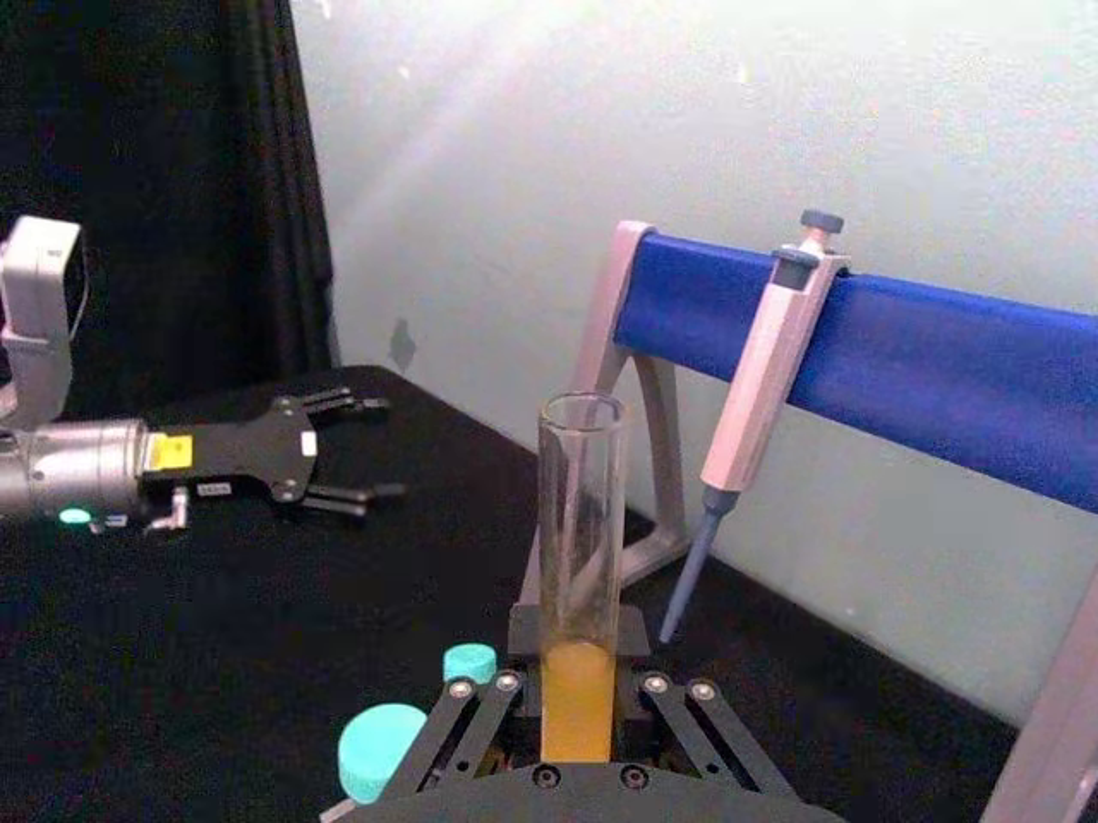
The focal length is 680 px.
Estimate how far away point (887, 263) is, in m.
0.406
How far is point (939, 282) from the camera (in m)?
0.387
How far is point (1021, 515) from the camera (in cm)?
38.4
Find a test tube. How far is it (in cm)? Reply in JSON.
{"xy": [577, 684], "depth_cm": 13.7}
